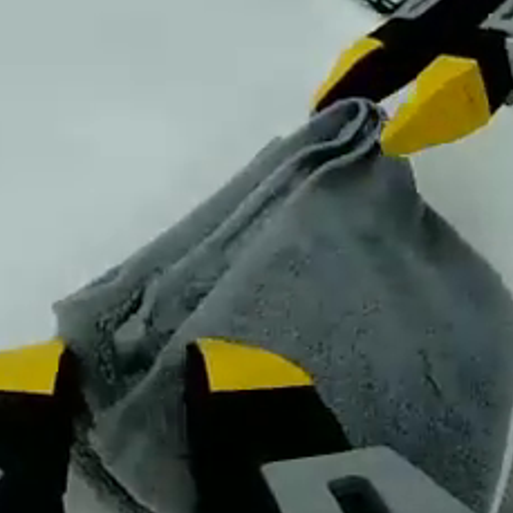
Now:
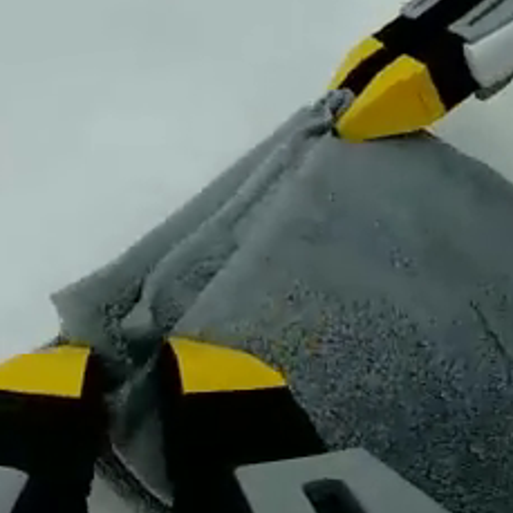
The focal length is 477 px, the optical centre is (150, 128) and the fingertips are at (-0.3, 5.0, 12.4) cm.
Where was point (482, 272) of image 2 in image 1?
[433, 316]
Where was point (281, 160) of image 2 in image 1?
[274, 186]
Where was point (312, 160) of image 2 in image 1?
[302, 188]
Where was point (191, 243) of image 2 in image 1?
[192, 258]
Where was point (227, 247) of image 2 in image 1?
[218, 269]
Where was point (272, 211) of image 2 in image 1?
[263, 236]
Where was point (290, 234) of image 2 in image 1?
[278, 260]
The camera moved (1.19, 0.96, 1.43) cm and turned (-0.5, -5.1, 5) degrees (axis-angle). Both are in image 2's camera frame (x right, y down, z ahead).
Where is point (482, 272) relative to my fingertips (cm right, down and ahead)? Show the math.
Same point in image 1: (433, 316)
Lens distortion: too large to triangulate
Estimated depth ~ 13.2 cm
Right of the camera ~ 11.7 cm
Down from the camera ~ 5.1 cm
Offset = (right, down, depth) - fingertips = (11.7, 5.1, 13.2) - (-0.3, 5.0, 12.4) = (12.0, 0.1, 0.8) cm
If I closed now, would that point be between the fingertips? no
